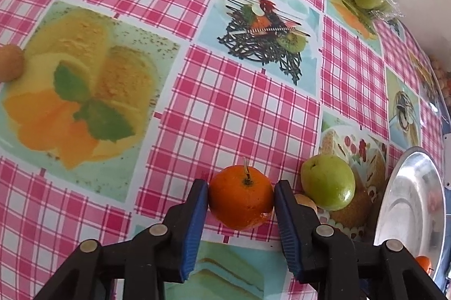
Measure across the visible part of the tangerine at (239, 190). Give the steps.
True size ≈ 3.6 cm
Endpoints: (232, 165), (251, 228)
Size in pixels = √((251 - 232)² + (228 - 165)²) = 66 px
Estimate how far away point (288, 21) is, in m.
0.23
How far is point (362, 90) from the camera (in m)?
0.25
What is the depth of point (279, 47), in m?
0.21
